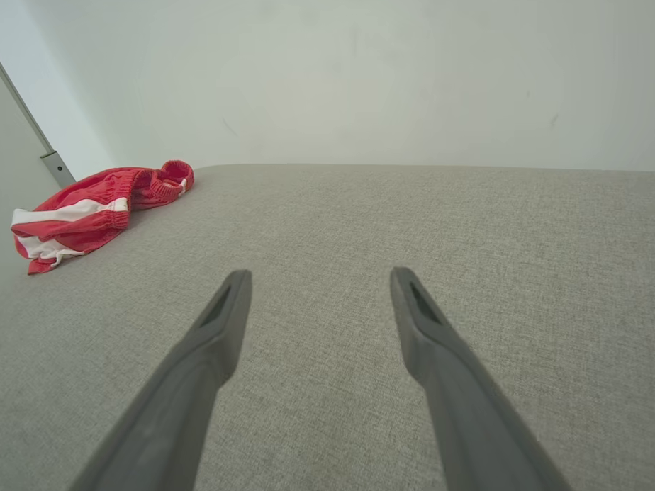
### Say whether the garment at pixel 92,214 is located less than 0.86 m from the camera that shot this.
Yes.

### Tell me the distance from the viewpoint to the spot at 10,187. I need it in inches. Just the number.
35.8

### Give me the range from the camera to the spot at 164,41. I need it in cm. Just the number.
71.7

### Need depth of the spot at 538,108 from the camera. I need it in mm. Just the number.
450

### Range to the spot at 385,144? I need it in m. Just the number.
0.584

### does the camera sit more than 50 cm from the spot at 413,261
No.

